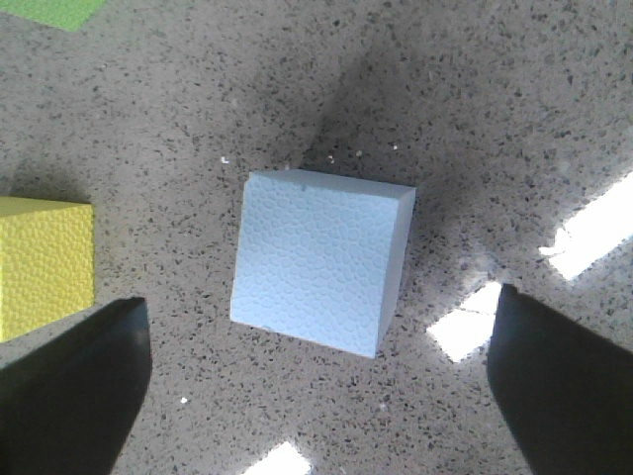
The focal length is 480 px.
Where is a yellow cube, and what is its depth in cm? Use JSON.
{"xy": [45, 261], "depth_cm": 24.7}
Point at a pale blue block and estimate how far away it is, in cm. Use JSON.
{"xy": [316, 259], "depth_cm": 17.8}
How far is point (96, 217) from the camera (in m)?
0.276
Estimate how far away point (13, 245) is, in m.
0.228
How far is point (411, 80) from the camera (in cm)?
22.0
